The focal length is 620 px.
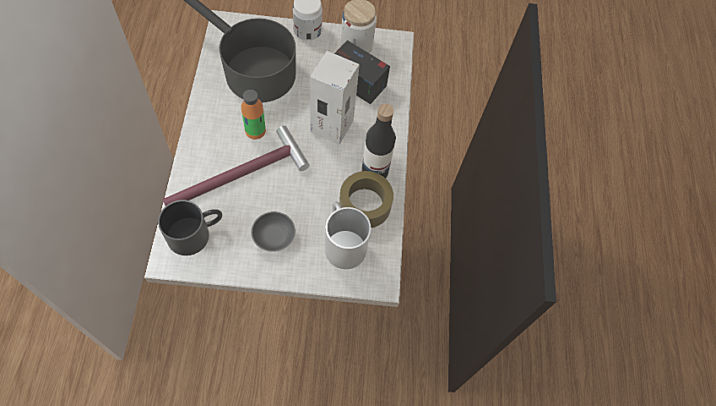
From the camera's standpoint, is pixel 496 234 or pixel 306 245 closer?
pixel 306 245

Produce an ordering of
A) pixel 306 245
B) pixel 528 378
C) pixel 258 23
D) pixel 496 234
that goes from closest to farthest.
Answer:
pixel 306 245, pixel 258 23, pixel 496 234, pixel 528 378

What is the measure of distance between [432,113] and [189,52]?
999mm

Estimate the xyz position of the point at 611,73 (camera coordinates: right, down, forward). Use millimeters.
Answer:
(1050, -536, 2582)

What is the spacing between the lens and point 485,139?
178.5 centimetres

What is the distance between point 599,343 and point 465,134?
0.89 m

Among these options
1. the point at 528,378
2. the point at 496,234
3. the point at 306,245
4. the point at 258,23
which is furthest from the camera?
the point at 528,378

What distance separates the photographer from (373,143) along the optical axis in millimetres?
1239

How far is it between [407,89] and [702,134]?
1.59 metres

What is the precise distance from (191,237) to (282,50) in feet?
1.78

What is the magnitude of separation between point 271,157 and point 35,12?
1.760 feet

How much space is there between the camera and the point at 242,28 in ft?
4.73

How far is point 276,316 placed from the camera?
2.03 metres

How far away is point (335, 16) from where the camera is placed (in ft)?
8.61

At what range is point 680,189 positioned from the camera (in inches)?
92.56

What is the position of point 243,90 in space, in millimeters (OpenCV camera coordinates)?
(-258, -254, 1407)

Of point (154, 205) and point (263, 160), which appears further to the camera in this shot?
point (154, 205)

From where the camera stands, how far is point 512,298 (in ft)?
4.42

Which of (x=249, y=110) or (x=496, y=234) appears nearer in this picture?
(x=249, y=110)

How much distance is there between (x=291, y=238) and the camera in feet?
4.17

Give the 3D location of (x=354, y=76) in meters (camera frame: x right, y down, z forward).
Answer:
(-0.008, -0.255, 1.260)

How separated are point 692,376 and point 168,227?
173.8cm

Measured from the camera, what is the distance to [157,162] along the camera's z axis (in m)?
2.09
